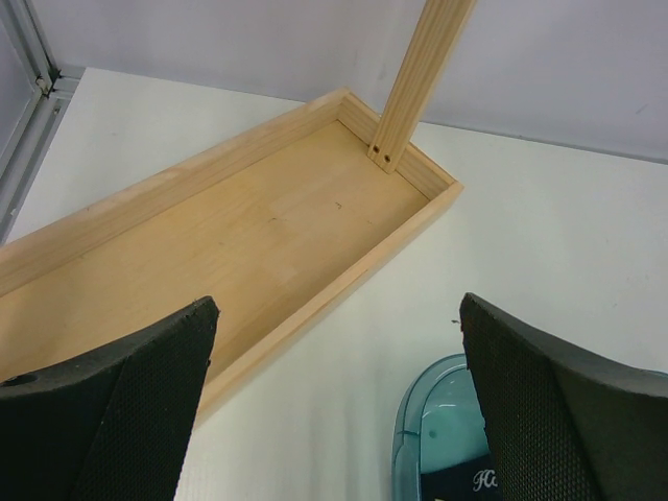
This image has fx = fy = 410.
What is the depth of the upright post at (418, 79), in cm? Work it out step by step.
True size ≈ 4.7 cm
Endpoints: (399, 70), (433, 87)
Size in pixels = sqrt((433 - 399)^2 + (87 - 70)^2) = 38 px
Depth = focal length * true size / size in pixels = 410 * 4.7 / 38 = 50.7 cm
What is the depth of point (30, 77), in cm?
56.9
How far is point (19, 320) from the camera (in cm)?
38.3
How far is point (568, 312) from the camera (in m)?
0.553
